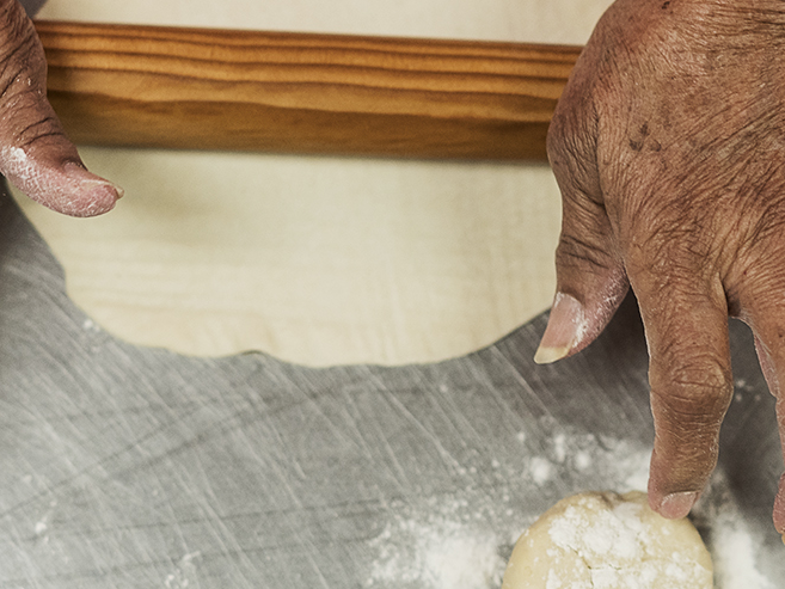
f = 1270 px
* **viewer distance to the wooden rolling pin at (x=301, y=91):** 0.386 m.
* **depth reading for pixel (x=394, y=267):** 0.406 m.
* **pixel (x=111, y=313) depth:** 0.401 m.
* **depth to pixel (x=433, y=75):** 0.389 m.
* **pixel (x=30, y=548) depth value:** 0.390 m.
